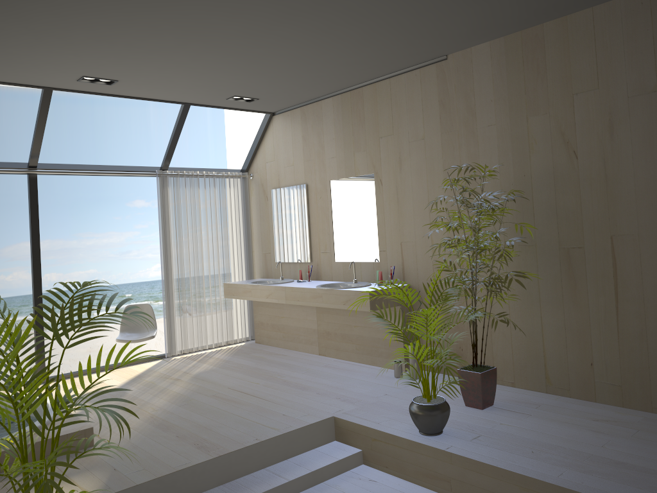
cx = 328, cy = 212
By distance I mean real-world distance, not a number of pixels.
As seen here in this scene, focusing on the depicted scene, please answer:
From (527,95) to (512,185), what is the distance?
2.29ft

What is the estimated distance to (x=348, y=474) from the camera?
3.67 metres

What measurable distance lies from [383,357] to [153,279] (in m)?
12.2

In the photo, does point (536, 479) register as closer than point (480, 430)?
Yes

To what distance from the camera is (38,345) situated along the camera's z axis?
5528 mm

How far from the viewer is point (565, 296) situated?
414 centimetres

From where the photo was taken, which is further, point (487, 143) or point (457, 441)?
point (487, 143)

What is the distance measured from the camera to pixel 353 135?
576cm

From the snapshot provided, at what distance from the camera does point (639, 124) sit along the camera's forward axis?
3.73m

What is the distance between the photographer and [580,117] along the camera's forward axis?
13.2 feet

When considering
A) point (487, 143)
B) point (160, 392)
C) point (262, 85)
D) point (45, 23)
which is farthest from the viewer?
point (262, 85)

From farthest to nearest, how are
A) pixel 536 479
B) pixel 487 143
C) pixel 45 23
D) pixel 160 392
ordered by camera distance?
pixel 160 392
pixel 487 143
pixel 45 23
pixel 536 479

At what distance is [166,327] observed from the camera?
629cm

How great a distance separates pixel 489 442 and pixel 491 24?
287 centimetres

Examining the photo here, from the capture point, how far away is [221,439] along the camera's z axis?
3705mm

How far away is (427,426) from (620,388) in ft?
4.69

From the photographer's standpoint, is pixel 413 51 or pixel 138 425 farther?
pixel 413 51

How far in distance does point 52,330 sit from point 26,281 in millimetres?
14133

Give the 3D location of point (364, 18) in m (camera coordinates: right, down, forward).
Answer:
(0.25, -1.33, 3.91)

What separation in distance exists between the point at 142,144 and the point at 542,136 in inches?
549

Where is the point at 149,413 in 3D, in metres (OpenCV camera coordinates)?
(-1.38, 1.54, 4.37)

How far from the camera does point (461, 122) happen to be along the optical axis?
4774 mm

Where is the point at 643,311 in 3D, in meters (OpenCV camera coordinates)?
(2.07, 0.65, 3.74)
